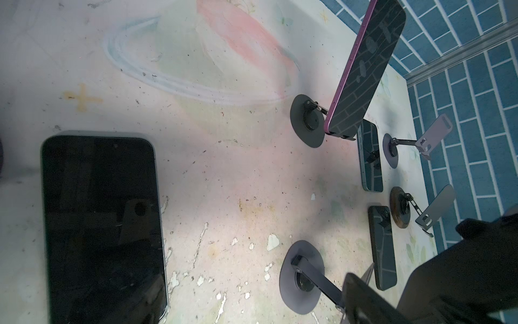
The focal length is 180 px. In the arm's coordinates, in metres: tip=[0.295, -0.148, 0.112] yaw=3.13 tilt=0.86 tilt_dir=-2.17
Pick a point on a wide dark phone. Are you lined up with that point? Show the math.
Wide dark phone: at (101, 211)
Where the gripper would land if lowered vertically: (191, 253)
Offset right in the image ≈ -0.074 m
Offset up in the image ≈ 0.036 m
Image right, in the arm's axes = (cos(yaw), sin(yaw)) = (cos(3.13), sin(3.13)) = (-1.000, 0.012)
Image up, in the arm's axes = (-sin(yaw), cos(yaw)) = (-0.012, -1.000)
Move = offset right × image right + offset up × image up = -0.074 × (-1.000, 0.012) + 0.036 × (-0.012, -1.000) = (0.074, -0.037) m
New position = tip + move = (0.295, -0.148) + (0.074, -0.037) = (0.369, -0.185) m
Distance to move = √(0.074² + (-0.037)²) = 0.083 m
Lined up (within 0.02 m)? 0.083 ≥ 0.02, so no
